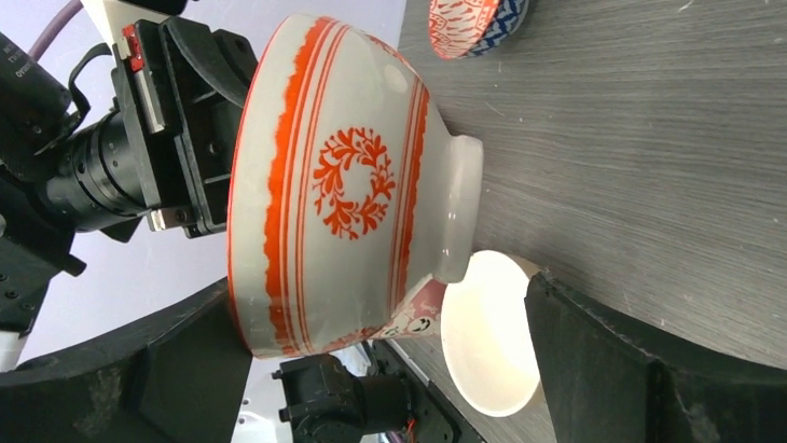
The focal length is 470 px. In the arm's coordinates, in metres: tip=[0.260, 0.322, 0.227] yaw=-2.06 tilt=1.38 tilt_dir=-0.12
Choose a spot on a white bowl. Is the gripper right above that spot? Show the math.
White bowl: pixel (489, 354)
Spot straight below the gripper: (744, 311)
Error right in the image ~ -0.175 m
Error up in the image ~ -0.021 m
Image right, in the arm's axes = (cos(yaw), sin(yaw)) = (cos(-2.06), sin(-2.06)) = (-0.470, -0.883)
Image up, in the arm's axes = (-sin(yaw), cos(yaw)) = (0.883, -0.470)
Move = error right * image right + error up * image up = -0.175 * (-0.470, -0.883) + (-0.021) * (0.883, -0.470) = (0.064, 0.164) m
Goal = tip + move = (0.260, 0.322) + (0.064, 0.164) = (0.324, 0.486) m
Distance to move = sqrt(0.064**2 + 0.164**2) = 0.176 m
Lined up (within 0.02 m)? 0.176 >= 0.02, so no
